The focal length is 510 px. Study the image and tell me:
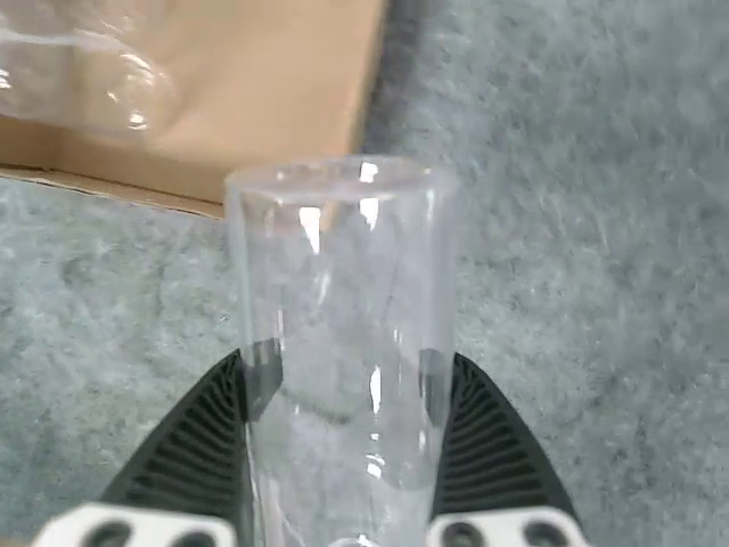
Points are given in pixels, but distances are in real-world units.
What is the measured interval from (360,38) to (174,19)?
0.092 metres

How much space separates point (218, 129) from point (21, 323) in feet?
0.477

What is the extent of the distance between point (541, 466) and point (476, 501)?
0.049 feet

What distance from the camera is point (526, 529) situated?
7.7 centimetres

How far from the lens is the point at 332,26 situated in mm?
252

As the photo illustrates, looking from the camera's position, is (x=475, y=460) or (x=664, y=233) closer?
(x=475, y=460)

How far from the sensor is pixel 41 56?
257 mm

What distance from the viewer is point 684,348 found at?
10.43 inches

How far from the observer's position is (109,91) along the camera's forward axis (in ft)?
0.849

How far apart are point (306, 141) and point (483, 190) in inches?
3.63

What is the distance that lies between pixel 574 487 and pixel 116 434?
245 mm

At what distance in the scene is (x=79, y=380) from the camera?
0.272m

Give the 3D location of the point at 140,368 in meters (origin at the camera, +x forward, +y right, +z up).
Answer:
(0.271, -0.123, -0.049)

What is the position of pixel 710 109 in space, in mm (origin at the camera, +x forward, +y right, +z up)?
(253, 165, 81)

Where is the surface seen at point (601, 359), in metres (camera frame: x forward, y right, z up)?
(0.266, 0.117, -0.044)

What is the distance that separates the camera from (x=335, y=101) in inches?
10.07

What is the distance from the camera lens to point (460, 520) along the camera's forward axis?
0.077 metres

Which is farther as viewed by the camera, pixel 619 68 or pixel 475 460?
pixel 619 68

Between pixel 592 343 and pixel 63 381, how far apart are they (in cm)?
27.8

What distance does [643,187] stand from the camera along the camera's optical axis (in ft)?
0.845
